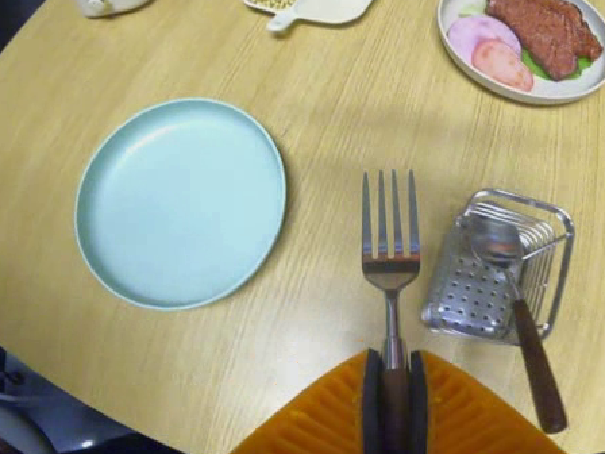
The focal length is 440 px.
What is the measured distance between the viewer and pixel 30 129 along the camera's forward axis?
1.441 ft

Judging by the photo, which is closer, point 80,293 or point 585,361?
point 585,361

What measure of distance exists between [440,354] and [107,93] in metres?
0.441

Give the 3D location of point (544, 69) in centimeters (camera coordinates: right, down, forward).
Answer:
(23.3, -17.5, 35.9)

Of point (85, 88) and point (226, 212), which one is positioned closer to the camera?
point (226, 212)

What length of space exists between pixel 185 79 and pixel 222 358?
310mm

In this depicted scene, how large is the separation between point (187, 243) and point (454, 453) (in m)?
0.313

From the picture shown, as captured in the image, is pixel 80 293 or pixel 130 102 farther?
pixel 130 102

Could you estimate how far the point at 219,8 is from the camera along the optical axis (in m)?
0.456

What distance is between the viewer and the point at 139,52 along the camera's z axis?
45.2 centimetres

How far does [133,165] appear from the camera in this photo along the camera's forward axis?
0.395 metres

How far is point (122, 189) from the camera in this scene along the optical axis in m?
0.389

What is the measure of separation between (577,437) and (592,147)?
29.9 cm

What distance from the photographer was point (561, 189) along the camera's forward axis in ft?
1.094

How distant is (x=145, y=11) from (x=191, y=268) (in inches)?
14.88

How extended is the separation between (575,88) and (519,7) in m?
0.119

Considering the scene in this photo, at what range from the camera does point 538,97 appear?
0.342 meters

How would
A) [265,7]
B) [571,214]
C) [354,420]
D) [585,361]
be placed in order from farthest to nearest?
1. [265,7]
2. [571,214]
3. [585,361]
4. [354,420]

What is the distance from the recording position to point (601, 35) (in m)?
0.345

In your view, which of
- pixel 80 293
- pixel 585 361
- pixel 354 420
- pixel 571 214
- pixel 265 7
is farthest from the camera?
pixel 265 7

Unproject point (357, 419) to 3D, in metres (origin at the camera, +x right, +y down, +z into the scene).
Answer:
(0.011, 0.057, 0.103)

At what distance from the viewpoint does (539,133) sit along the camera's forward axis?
0.353 metres

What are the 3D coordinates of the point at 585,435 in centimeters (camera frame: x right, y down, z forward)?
(21.1, 20.6, 26.6)
